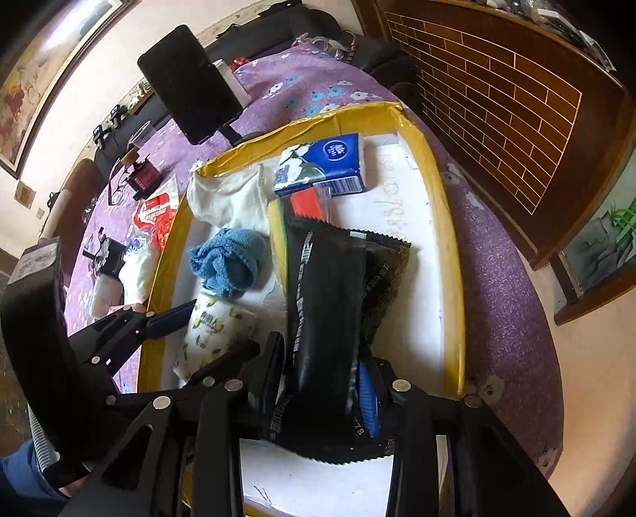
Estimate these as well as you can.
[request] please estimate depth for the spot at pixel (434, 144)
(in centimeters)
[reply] 17.8cm
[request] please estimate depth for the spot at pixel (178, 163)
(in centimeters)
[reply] 35.5cm
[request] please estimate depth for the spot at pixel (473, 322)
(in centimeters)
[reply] 12.1cm
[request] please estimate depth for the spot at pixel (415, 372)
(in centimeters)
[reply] 12.1cm
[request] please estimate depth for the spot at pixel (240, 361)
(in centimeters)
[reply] 14.4cm
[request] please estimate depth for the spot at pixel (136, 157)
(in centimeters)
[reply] 30.3cm
